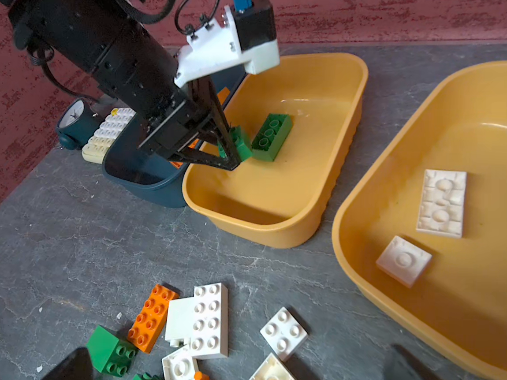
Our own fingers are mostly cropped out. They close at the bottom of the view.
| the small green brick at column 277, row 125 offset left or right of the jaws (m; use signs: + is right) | 0.058 |
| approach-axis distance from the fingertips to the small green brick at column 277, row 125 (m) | 0.337 |
